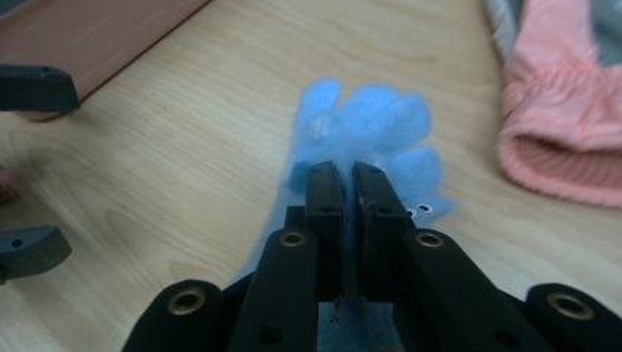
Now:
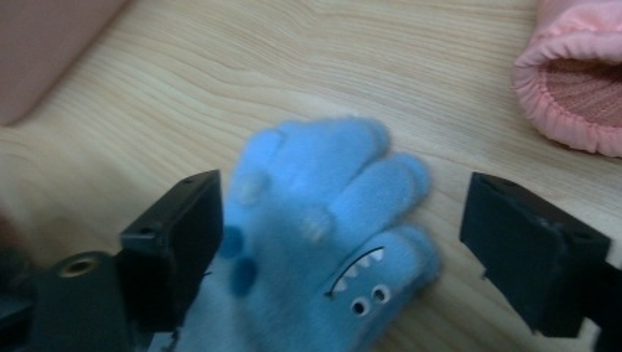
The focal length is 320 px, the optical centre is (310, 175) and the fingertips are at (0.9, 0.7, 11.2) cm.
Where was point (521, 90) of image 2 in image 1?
[501, 148]
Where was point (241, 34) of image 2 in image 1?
[284, 76]
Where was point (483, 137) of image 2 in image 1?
[471, 175]
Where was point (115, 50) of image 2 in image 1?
[159, 68]
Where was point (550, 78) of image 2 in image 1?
[518, 144]
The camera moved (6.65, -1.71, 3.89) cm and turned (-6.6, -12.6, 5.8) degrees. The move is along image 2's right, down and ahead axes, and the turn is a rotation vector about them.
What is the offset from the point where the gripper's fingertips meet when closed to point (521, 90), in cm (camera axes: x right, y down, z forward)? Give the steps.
In image 1: (501, 148)
Lens distortion: small
Without the rotation = (501, 148) rotated by (6.6, 12.6, -5.8) degrees = (612, 74)
Parallax in x = 612 - 521 = 91 px
Pixels from centre = 612 - 310 = 302 px
Depth = (focal length * move right - pixels from centre * move ahead) / parallax = (320 * 6.65 - 302 * 3.89) / 91 = (2128 - 1174.78) / 91 = 953.22 / 91 = 10.5 cm
Right of the camera = (x - centre x) * depth / focal length = (521 - 310) * 10.5 / 320 = 6.9 cm
Down from the camera = (y - centre y) * depth / focal length = (90 - 175) * 10.5 / 320 = -2.8 cm
From the fingertips = (right, down, depth) - fingertips = (6.9, -2.8, 10.5) - (0.9, 0.7, 11.2) = (6.0, -3.5, -0.7) cm
Between the fingers? no
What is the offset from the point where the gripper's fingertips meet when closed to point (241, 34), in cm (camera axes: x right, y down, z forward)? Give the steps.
In image 1: (284, 76)
Lens distortion: small
Without the rotation = (284, 76) rotated by (6.6, 12.6, -5.8) degrees = (343, 33)
Parallax in x = 343 - 241 = 102 px
Pixels from centre = 343 - 310 = 33 px
Depth = (focal length * move right - pixels from centre * move ahead) / parallax = (320 * 6.65 - 33 * 3.89) / 102 = (2128 - 128.37) / 102 = 1999.63 / 102 = 19.6 cm
Right of the camera = (x - centre x) * depth / focal length = (241 - 310) * 19.6 / 320 = -4.2 cm
Down from the camera = (y - centre y) * depth / focal length = (34 - 175) * 19.6 / 320 = -8.6 cm
From the fingertips = (right, down, depth) - fingertips = (-4.2, -8.6, 19.6) - (0.9, 0.7, 11.2) = (-5.1, -9.3, 8.4) cm
Between the fingers? no
